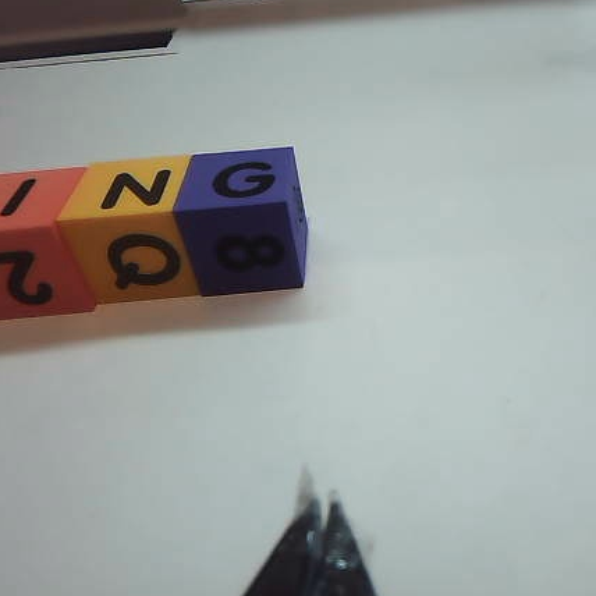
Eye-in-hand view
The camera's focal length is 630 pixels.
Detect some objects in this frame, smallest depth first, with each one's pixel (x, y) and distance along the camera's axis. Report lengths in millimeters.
orange letter cube: [119, 222], 293 mm
purple letter cube: [240, 216], 296 mm

